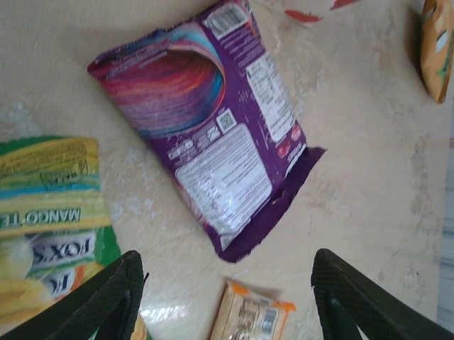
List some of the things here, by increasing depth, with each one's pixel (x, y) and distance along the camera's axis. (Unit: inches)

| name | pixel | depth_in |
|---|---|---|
| yellow green food packet | [57, 233] | 4.6 |
| purple snack bag | [205, 93] | 6.6 |
| orange snack bag | [244, 314] | 8.5 |
| orange snack bag | [438, 15] | 16.9 |

